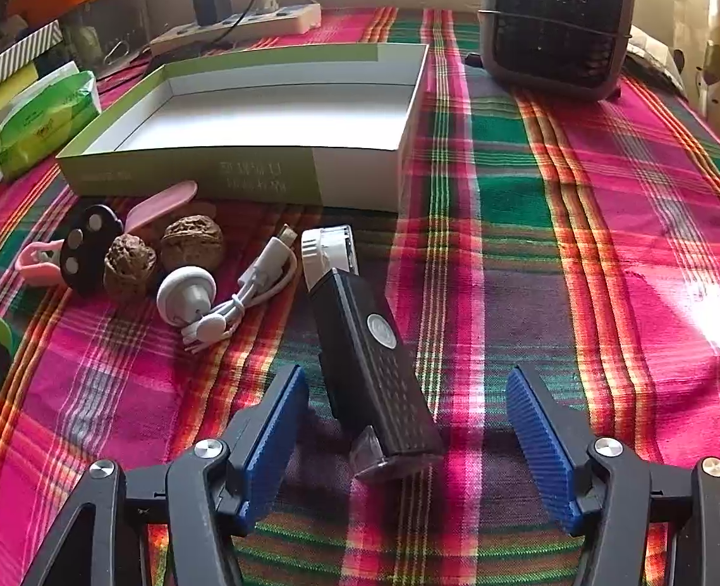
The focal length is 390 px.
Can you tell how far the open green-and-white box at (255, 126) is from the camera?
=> 24.4 cm.
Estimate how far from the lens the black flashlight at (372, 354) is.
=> 10.9 cm.
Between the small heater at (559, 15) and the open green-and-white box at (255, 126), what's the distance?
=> 23.2 cm.
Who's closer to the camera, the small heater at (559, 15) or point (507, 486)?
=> Point (507, 486).
